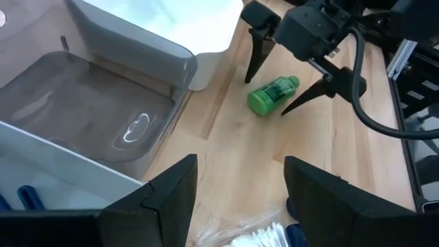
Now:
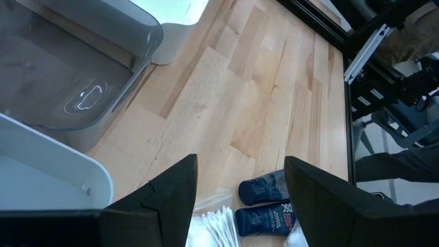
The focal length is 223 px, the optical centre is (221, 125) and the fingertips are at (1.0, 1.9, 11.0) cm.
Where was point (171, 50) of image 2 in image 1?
[205, 76]
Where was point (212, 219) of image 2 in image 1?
[264, 237]
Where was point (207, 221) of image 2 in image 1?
[258, 239]
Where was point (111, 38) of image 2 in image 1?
[152, 73]
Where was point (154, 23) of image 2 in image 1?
[189, 55]
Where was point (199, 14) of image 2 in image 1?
[228, 40]
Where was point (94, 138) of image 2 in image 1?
[145, 165]
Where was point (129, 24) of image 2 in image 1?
[167, 59]
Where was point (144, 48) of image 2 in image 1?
[181, 78]
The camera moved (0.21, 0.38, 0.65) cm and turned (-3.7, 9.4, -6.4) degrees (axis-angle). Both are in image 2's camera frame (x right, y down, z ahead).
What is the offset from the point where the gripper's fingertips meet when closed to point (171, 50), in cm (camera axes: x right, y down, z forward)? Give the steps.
In image 1: (205, 76)
Lens distortion: small
Corrected for the turn = (205, 76) rotated by (3.7, -9.4, 6.4) degrees = (174, 56)
Disparity in y = 56 − 50 = 6 px, too small to triangulate
Depth by eye ≈ 26.7 cm
Right of the camera ≈ -6.1 cm
Down from the camera ≈ -9.1 cm
Offset = (right, down, depth) − fingertips = (-6.1, -9.1, 26.7) − (1.0, 1.9, 11.0) = (-7.1, -11.0, 15.7) cm
Is that point where the fingertips would close? no
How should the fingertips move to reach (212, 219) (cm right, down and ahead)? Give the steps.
In image 1: (264, 237)
Lens distortion: small
Corrected for the turn = (264, 237) rotated by (3.7, -9.4, 6.4) degrees = (215, 220)
Disparity in x = 215 − 212 = 3 px, too small to triangulate
Depth by eye ≈ 23.1 cm
Right of the camera = (x − centre x) × depth ÷ focal length = (212 − 221) × 23.1 ÷ 223 = -0.9 cm
Down from the camera = (y − centre y) × depth ÷ focal length = (219 − 125) × 23.1 ÷ 223 = 9.7 cm
Offset = (right, down, depth) − fingertips = (-0.9, 9.7, 23.1) − (1.0, 1.9, 11.0) = (-1.9, 7.8, 12.1) cm
Is that point where the fingertips would close? no
